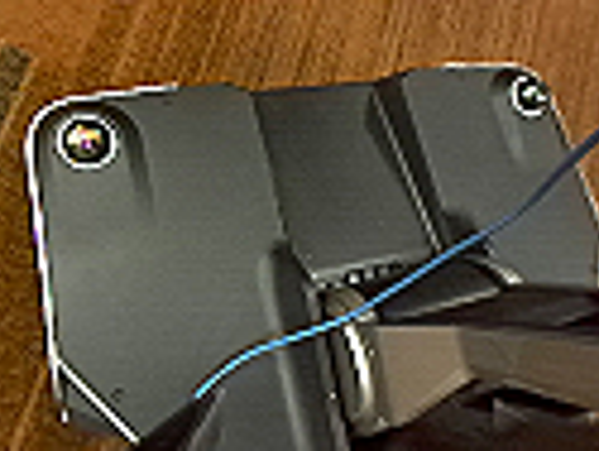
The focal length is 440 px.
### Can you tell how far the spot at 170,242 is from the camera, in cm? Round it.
About 41 cm.

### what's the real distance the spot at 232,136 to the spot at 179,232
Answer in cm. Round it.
About 11 cm.

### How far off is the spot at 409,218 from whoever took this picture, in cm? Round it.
About 53 cm.

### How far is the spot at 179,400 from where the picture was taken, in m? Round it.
About 0.37 m.

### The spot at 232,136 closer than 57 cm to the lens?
Yes.

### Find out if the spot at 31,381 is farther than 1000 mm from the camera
No.

